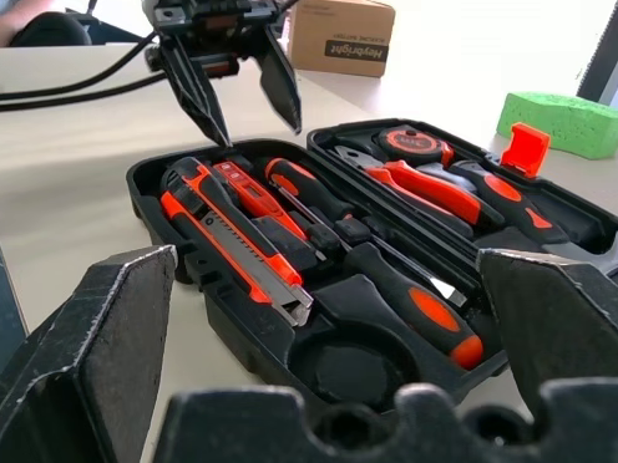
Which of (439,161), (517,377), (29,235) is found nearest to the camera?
(517,377)

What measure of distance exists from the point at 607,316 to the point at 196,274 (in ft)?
0.653

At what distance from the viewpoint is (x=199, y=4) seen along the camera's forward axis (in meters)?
0.288

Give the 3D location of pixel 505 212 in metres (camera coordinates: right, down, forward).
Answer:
(0.131, -0.013, 0.332)

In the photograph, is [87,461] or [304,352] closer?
[87,461]

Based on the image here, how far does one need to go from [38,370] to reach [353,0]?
68.7 cm

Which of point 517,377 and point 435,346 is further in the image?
point 435,346

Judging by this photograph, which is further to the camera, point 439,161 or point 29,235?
point 439,161

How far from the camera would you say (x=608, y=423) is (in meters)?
0.048

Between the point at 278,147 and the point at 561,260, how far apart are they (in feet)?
0.985

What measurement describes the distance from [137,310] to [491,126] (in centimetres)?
59.8

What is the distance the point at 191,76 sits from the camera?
0.983 ft

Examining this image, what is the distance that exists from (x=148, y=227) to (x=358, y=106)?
357 mm

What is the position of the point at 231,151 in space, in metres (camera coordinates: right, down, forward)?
(-0.054, -0.056, 0.344)

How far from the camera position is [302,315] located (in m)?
0.223

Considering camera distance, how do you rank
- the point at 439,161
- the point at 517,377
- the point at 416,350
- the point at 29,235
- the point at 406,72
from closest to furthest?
the point at 517,377 < the point at 416,350 < the point at 29,235 < the point at 439,161 < the point at 406,72

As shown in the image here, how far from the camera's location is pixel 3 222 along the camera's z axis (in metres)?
0.289

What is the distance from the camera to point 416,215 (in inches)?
11.75

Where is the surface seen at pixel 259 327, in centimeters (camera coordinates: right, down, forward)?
(-2.2, 4.2, 21.4)

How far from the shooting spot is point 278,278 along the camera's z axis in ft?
0.783

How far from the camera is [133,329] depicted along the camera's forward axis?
0.073m

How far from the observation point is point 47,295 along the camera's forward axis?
24.2 cm

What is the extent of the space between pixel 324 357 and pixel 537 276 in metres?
0.146
